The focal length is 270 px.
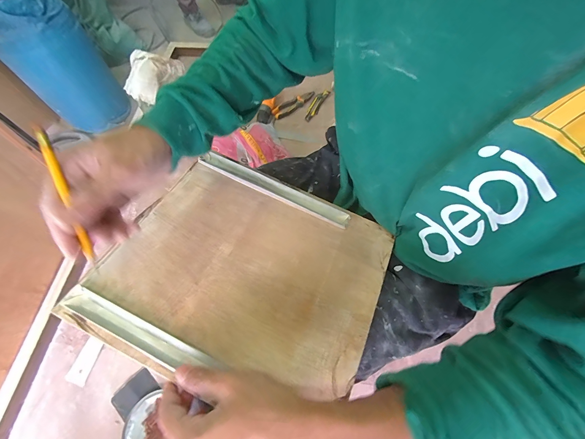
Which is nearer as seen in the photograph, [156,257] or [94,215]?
[94,215]

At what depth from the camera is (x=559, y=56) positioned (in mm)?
155

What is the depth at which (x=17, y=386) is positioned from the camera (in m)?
0.624

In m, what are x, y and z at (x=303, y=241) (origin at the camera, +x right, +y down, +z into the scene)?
(0.015, 0.030, 0.371)

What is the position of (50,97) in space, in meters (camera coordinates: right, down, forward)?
(-1.055, -0.532, 1.188)

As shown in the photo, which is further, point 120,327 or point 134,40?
point 134,40

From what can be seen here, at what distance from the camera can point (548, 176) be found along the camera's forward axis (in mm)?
186

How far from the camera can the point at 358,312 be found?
0.327 meters

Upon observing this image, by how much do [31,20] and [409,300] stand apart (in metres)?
1.479

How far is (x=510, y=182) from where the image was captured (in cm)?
21.4

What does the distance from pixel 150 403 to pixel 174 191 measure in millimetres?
558

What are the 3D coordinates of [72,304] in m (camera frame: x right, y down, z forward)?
(-0.229, 0.089, 0.285)

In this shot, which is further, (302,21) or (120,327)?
(302,21)

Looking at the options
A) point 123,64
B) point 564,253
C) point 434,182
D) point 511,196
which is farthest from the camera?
point 123,64

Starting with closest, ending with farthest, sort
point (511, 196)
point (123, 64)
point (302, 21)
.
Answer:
point (511, 196), point (302, 21), point (123, 64)

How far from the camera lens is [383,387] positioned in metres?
0.239

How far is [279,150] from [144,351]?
71.8cm

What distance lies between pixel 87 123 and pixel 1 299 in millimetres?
1130

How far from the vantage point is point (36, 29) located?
3.254ft

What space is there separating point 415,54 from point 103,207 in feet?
0.972

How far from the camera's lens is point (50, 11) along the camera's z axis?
1.036 m

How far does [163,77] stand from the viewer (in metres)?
0.758

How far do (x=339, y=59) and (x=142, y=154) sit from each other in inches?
8.83
